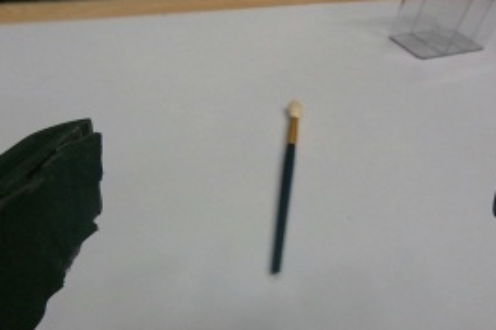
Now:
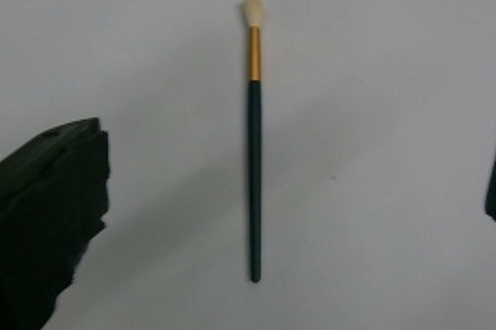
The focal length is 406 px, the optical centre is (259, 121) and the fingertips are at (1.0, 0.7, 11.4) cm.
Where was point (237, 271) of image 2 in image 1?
[258, 268]
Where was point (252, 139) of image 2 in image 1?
[285, 179]
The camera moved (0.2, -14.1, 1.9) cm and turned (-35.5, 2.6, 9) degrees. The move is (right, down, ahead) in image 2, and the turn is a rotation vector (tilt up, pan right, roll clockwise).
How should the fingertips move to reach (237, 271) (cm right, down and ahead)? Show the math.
In image 1: (258, 268)
Lens distortion: small
Corrected for the turn = (258, 268) rotated by (35.5, -2.6, -9) degrees = (242, 9)
Shift in y = 9 − 271 = -262 px
Pixels from centre = 9 − 121 = -112 px
Depth = (focal length × move down − pixels from centre × move ahead) ÷ shift = (406 × (-14.1) − (-112) × 1.9) ÷ (-262) = (-5724.6 − (-212.8)) ÷ (-262) = -5511.8 ÷ (-262) = 21.0 cm
Right of the camera = (x − centre x) × depth ÷ focal length = (237 − 259) × 21.0 ÷ 406 = -1.1 cm
Down from the camera = (y − centre y) × depth ÷ focal length = (271 − 121) × 21.0 ÷ 406 = 7.8 cm
Offset = (right, down, depth) − fingertips = (-1.1, 7.8, 21.0) − (1.0, 0.7, 11.4) = (-2.1, 7.1, 9.6) cm
If I closed now, would that point be between the fingertips? no
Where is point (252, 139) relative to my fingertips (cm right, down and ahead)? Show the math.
In image 1: (285, 179)
Lens distortion: small
Corrected for the turn = (285, 179) rotated by (35.5, -2.6, -9) degrees = (256, -92)
Shift in y = -92 − 139 = -231 px
Pixels from centre = -92 − 121 = -213 px
Depth = (focal length × move down − pixels from centre × move ahead) ÷ shift = (406 × (-14.1) − (-213) × 1.9) ÷ (-231) = (-5724.6 − (-404.7)) ÷ (-231) = -5319.9 ÷ (-231) = 23.0 cm
Right of the camera = (x − centre x) × depth ÷ focal length = (252 − 259) × 23.0 ÷ 406 = -0.4 cm
Down from the camera = (y − centre y) × depth ÷ focal length = (139 − 121) × 23.0 ÷ 406 = 1.0 cm
Offset = (right, down, depth) − fingertips = (-0.4, 1.0, 23.0) − (1.0, 0.7, 11.4) = (-1.4, 0.3, 11.6) cm
If I closed now, would that point be between the fingertips? no
